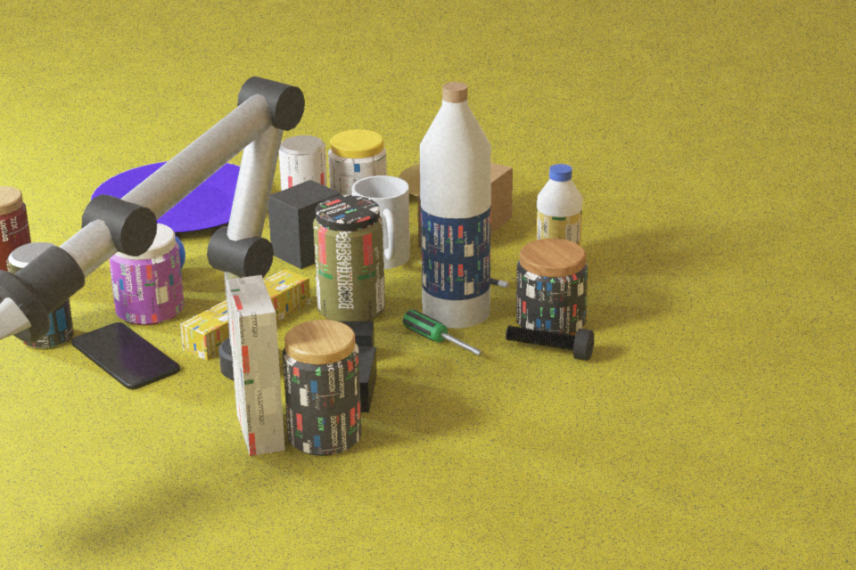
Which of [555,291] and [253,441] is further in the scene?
[555,291]

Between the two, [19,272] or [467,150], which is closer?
[19,272]

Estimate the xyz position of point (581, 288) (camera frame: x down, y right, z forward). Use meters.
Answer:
(0.004, 0.192, 1.962)

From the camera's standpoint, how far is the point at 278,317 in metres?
2.03

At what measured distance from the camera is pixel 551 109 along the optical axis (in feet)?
8.77

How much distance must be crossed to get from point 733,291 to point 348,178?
577 millimetres

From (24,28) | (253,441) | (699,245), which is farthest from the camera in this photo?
(24,28)

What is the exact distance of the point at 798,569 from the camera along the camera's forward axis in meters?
1.57

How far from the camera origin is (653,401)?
184.7cm

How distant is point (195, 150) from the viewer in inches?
67.33

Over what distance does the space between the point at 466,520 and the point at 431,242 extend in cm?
44.1

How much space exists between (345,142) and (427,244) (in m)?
0.36

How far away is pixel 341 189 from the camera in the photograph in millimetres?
2289

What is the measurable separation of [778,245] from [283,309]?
706mm

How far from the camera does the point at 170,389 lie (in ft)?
6.18

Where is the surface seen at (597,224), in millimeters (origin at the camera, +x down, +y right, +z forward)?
(-87, 245, 2273)

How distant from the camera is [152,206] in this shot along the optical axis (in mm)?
1648
